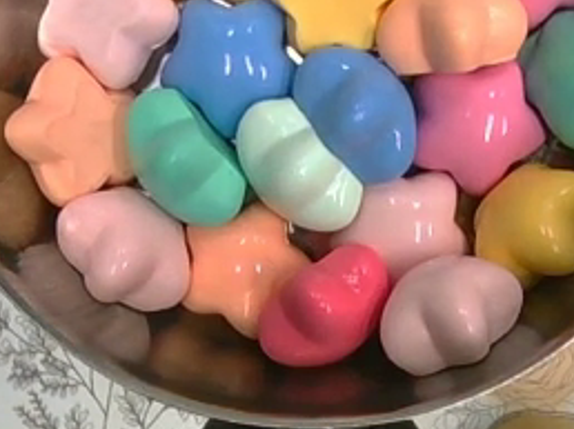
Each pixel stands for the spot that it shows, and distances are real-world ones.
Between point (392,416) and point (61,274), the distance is 2.1 inches.
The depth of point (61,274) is 5.1 inches.
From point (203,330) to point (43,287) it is 1.1 inches.
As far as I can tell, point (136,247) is 5.3 inches from the camera.
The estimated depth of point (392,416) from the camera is 4.4 inches.
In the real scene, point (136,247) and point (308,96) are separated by 1.4 inches, point to point.
